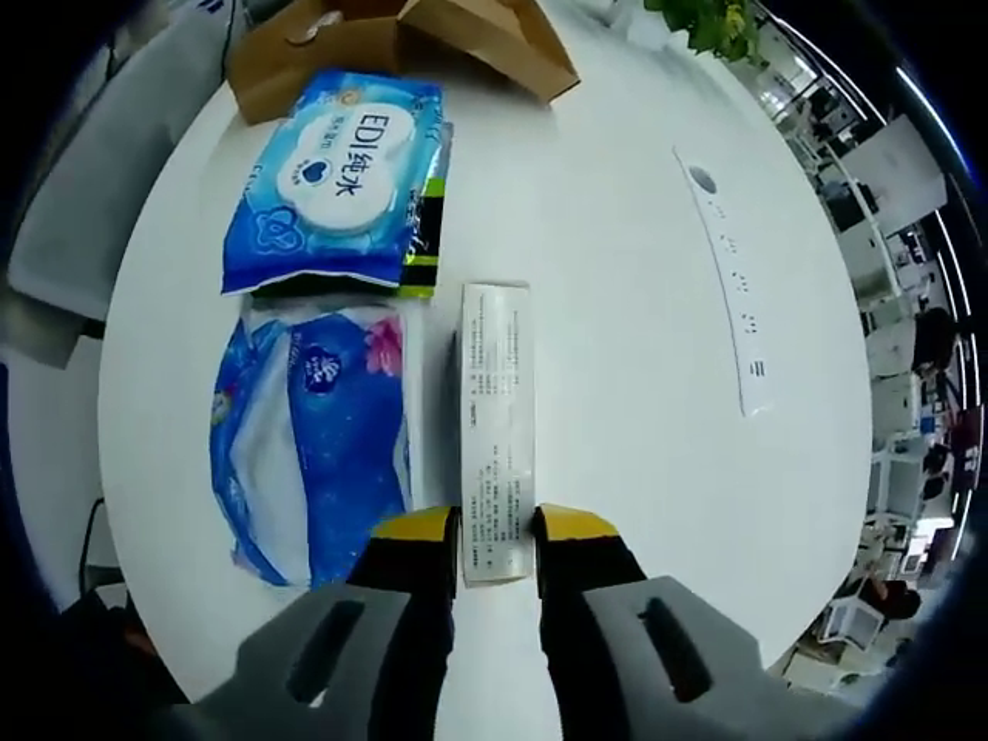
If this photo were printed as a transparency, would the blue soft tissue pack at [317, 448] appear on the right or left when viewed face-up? left
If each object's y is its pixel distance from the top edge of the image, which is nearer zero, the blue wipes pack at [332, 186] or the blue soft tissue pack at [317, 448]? the blue wipes pack
